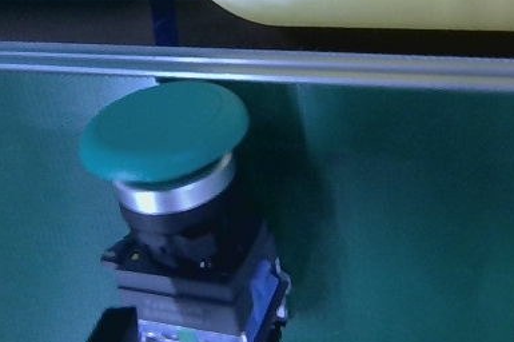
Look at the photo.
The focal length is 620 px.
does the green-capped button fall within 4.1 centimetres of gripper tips No
